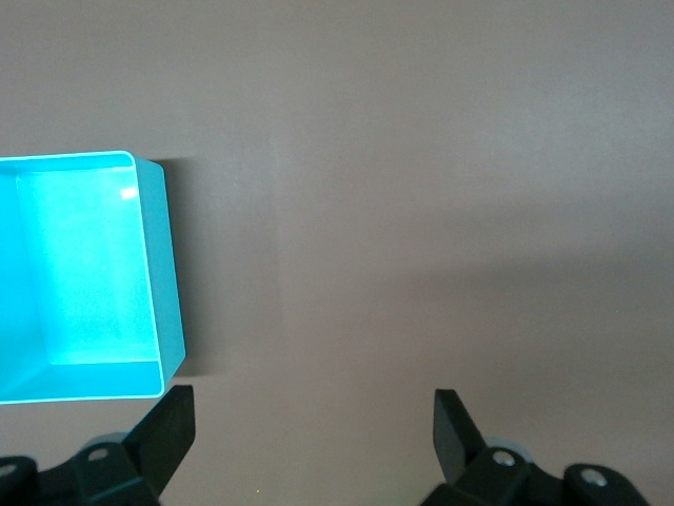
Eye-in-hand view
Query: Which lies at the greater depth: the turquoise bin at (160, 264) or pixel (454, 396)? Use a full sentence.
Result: Between the turquoise bin at (160, 264) and pixel (454, 396), the object deeper in the scene is the turquoise bin at (160, 264).
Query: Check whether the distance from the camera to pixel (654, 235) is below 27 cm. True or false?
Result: false
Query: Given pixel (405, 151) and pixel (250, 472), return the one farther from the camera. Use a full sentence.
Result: Between pixel (405, 151) and pixel (250, 472), the greater distance from the camera belongs to pixel (250, 472).
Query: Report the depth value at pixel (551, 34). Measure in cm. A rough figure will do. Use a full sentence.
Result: The picture puts pixel (551, 34) at a depth of 55 cm.
